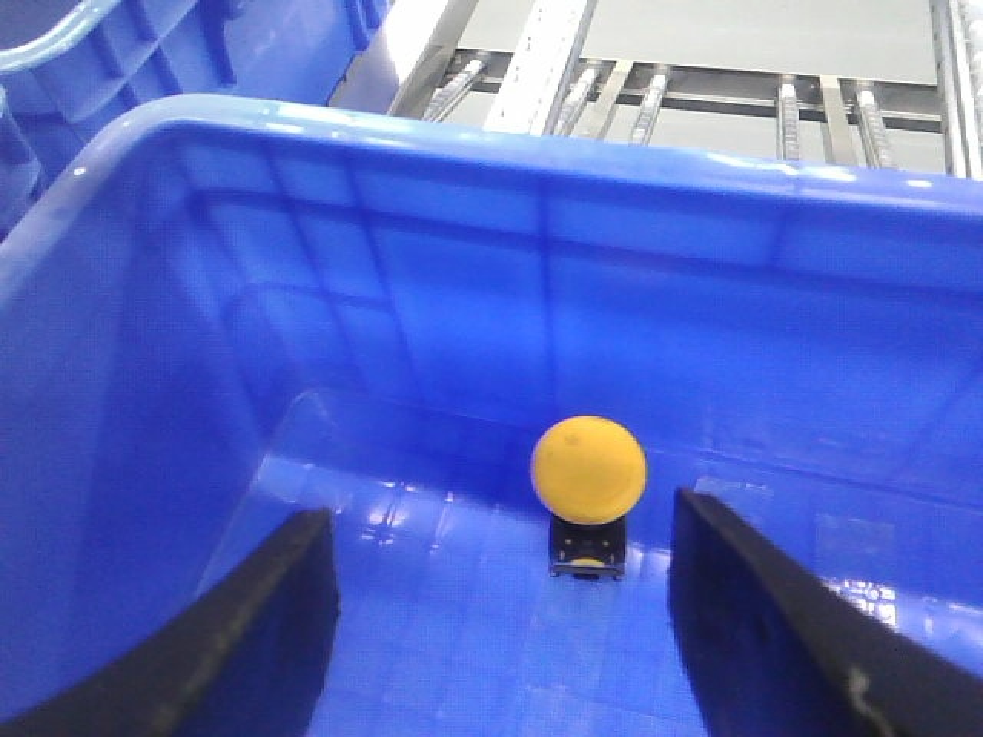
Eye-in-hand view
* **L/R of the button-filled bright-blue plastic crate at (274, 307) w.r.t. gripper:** left
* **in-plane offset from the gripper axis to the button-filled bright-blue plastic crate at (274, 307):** left: 9.5 centimetres, down: 2.5 centimetres
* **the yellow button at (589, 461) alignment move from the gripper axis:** right: 3.0 centimetres, down: 5.3 centimetres
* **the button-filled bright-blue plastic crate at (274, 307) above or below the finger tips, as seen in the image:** above
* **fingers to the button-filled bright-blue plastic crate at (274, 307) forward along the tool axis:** 20.9 centimetres
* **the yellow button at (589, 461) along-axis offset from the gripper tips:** 12.7 centimetres
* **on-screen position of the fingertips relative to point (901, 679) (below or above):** above
